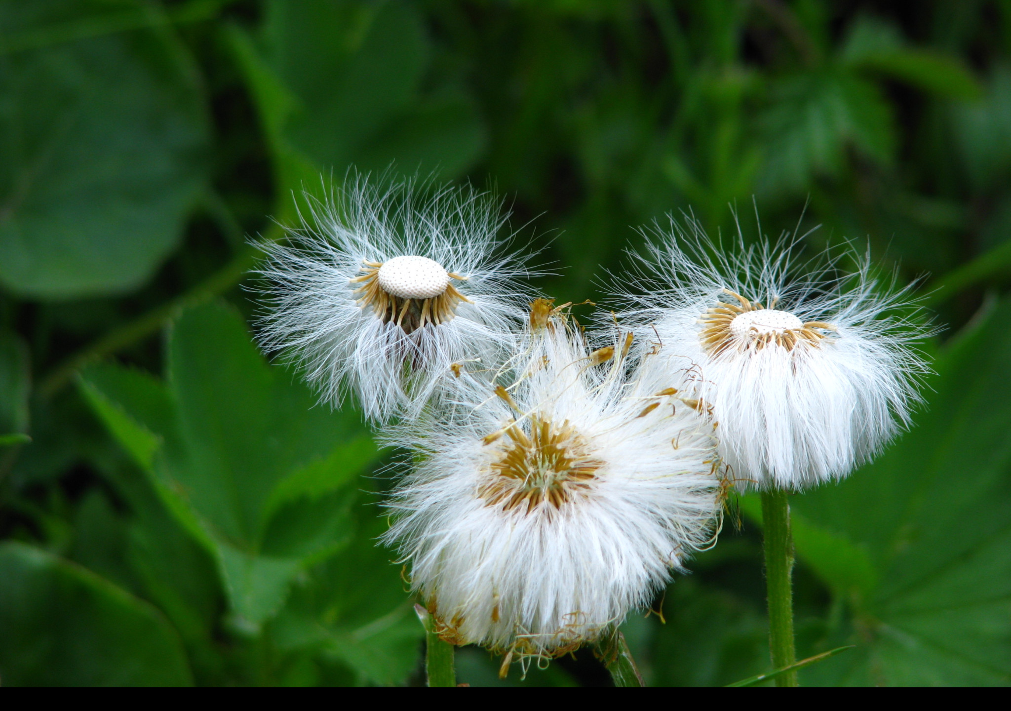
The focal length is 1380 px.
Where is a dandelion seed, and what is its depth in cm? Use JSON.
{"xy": [554, 498], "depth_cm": 16.0}
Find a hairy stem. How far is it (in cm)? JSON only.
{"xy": [780, 581], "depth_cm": 16.6}
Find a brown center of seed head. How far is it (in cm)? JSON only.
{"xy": [755, 327], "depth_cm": 16.5}
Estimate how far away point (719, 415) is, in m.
0.16
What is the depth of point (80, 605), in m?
0.22
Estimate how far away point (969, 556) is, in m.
0.24
